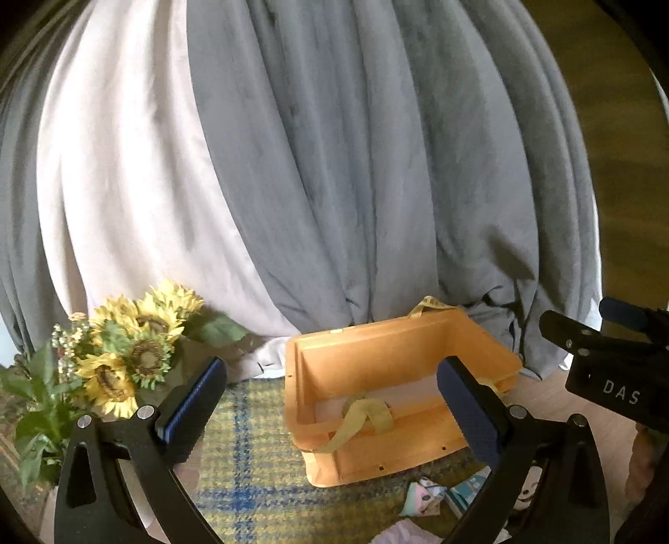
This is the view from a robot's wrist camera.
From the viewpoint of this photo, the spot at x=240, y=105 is 29.8 centimeters away.
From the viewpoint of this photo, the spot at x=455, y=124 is 32.6 centimeters away.
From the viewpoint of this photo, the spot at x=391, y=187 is 35.7 centimeters away.
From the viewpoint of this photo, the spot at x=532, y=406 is 31.9 centimeters away.
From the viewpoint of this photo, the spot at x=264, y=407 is 41.0 centimeters away.
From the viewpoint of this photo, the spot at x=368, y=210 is 40.4 centimeters away.
